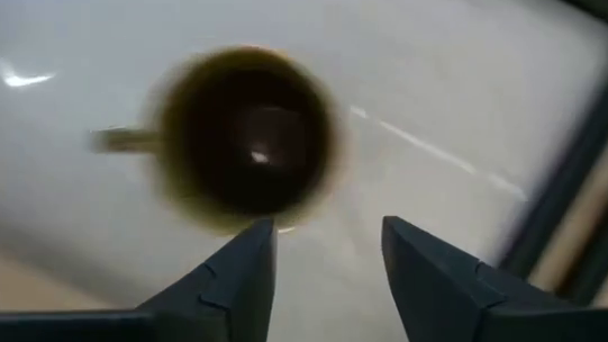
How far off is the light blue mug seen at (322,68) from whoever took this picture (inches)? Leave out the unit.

No light blue mug in this image.

the brown mug seen at (246,136) further than 5 inches from cam
Yes or no?

Yes.

